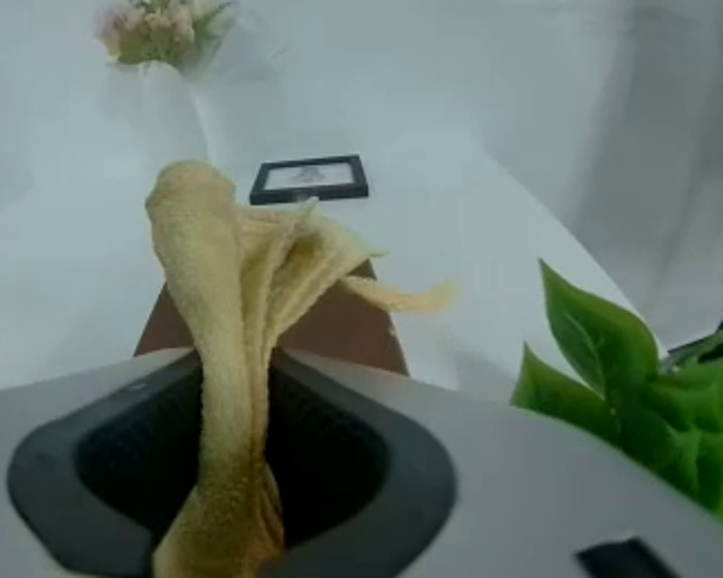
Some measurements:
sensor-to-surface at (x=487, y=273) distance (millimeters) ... 322
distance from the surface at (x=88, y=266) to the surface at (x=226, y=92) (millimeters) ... 332
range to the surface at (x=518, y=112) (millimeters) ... 499
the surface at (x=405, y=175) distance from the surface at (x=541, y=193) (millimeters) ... 299
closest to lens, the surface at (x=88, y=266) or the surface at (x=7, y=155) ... surface at (x=88, y=266)
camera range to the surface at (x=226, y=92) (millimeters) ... 425
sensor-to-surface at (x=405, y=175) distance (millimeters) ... 463
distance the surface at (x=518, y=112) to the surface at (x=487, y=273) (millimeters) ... 340
